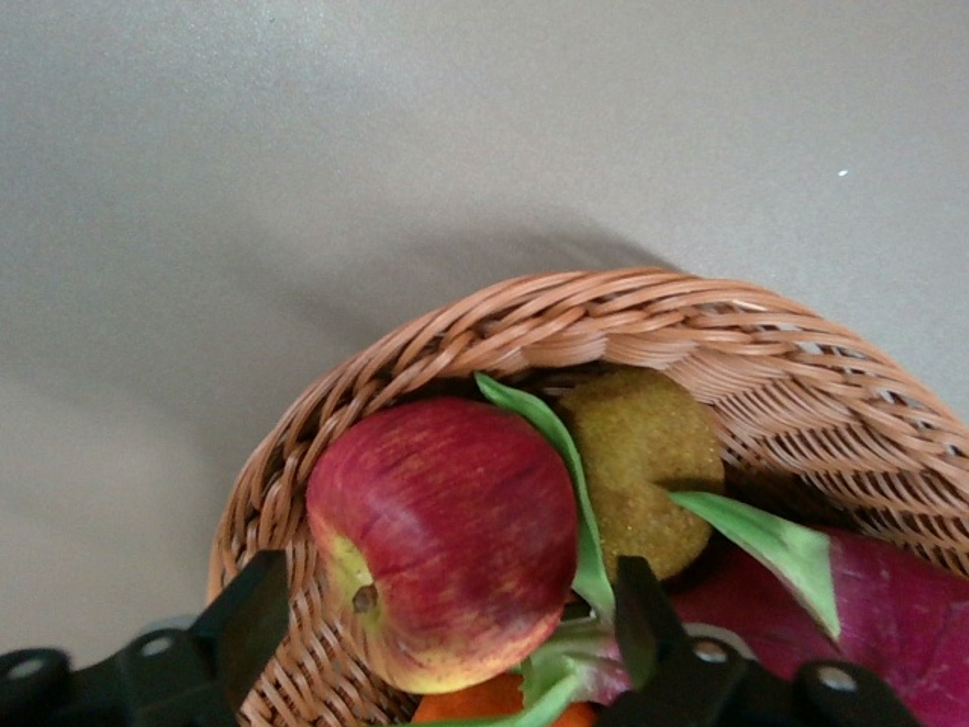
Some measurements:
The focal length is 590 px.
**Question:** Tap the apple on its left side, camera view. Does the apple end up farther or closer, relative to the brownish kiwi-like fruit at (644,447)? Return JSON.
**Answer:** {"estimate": "closer"}

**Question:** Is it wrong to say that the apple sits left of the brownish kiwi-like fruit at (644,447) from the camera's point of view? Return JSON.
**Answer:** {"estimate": "no"}

